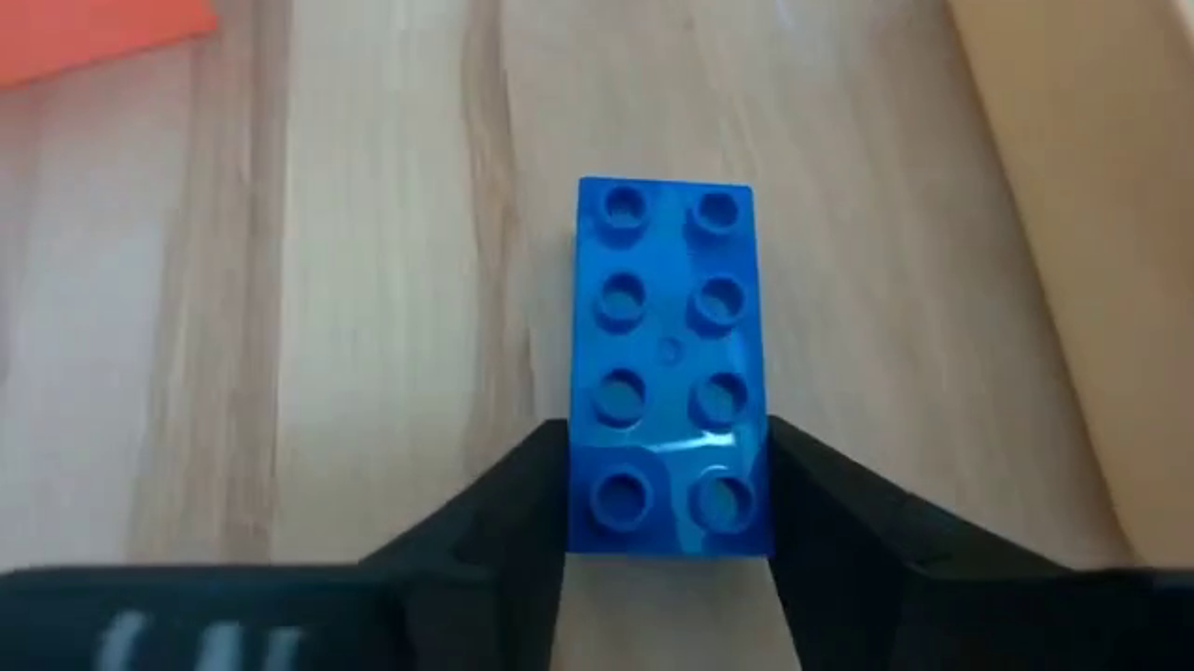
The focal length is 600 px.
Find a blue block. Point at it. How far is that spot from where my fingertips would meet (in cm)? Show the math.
Where the fingertips would meet: pixel (657, 441), depth ≈ 10.9 cm
Blue block: pixel (668, 364), depth ≈ 9.8 cm
Ahead = object depth − fingertip depth = 9.8 − 10.9 = -1.1 cm
Right of the fingertips ≈ 0.1 cm
Down from the fingertips ≈ -1.4 cm
Total distance = √(ahead² + right² + down²) = √((-1.1)² + 0.1² + (-1.4)²) = 1.8 cm
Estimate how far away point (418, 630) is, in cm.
4.0
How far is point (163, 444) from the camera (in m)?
0.101
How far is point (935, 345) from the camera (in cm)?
12.1
